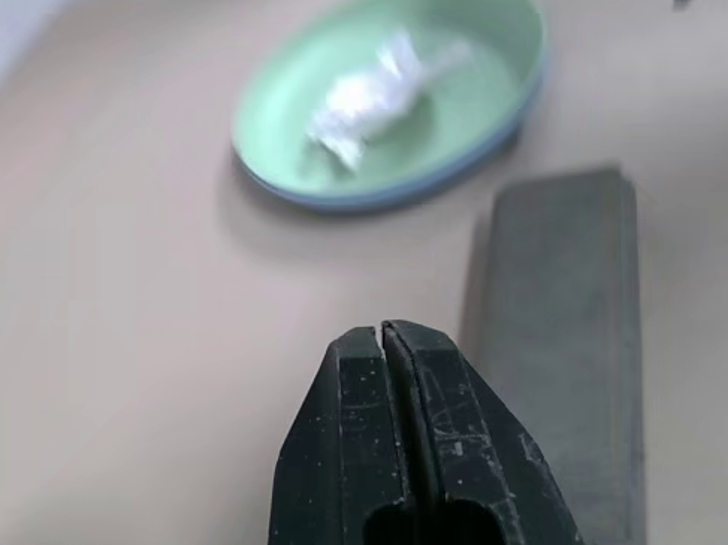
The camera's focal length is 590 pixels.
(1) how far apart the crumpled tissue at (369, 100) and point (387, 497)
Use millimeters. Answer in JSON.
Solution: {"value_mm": 321}
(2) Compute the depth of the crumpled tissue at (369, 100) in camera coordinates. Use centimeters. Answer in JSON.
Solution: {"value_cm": 35.6}
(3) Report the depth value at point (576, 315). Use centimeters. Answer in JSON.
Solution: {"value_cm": 23.0}
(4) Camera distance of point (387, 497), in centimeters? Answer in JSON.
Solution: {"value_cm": 6.1}
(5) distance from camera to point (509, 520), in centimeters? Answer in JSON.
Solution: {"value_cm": 6.0}
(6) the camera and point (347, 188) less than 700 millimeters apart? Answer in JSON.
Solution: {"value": true}
